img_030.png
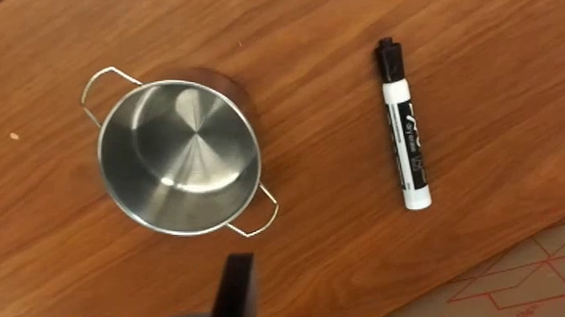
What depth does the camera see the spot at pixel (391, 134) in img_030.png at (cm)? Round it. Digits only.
41
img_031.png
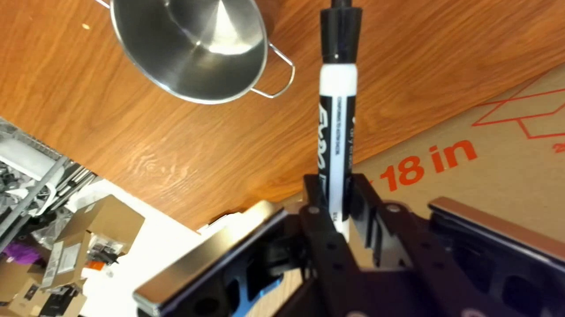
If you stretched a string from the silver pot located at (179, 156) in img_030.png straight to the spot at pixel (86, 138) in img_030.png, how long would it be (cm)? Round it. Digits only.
7
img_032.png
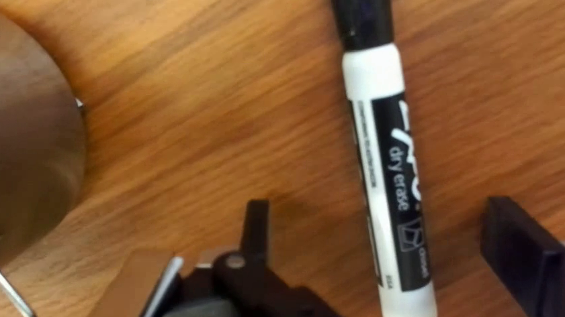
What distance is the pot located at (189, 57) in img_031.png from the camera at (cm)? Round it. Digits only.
26
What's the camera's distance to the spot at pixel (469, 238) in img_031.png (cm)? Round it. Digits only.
11
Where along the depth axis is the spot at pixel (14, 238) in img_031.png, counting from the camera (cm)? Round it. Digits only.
174
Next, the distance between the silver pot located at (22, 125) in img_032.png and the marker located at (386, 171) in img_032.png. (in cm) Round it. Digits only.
11
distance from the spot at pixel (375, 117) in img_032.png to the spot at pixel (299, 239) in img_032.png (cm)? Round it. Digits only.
5
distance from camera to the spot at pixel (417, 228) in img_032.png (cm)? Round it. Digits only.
16
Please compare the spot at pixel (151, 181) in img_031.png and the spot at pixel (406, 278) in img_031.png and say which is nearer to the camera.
spot at pixel (406, 278) in img_031.png
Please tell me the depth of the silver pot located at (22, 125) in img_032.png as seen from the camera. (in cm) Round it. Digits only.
14
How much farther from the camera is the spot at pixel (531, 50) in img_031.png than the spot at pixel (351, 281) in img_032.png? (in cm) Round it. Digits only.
6
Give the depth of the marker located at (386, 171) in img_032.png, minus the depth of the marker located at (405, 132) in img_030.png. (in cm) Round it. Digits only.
-26
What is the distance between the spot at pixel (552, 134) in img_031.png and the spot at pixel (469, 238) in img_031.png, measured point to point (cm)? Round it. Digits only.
17
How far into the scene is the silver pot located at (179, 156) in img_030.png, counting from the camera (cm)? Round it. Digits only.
42
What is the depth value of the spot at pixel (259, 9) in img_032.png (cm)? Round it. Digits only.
16
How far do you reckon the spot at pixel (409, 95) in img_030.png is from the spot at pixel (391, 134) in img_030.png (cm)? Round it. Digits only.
3
